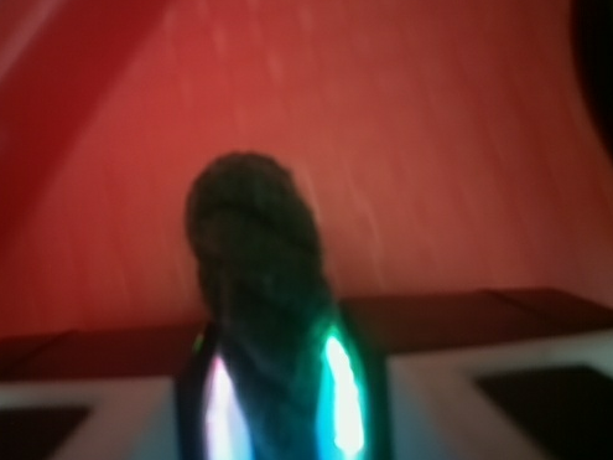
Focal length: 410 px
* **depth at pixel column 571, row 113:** 7.4 centimeters
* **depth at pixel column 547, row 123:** 7.3 centimeters
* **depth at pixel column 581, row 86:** 7.4 centimeters
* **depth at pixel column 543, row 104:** 7.3 centimeters
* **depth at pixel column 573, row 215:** 7.3 centimeters
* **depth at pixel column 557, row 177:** 7.3 centimeters
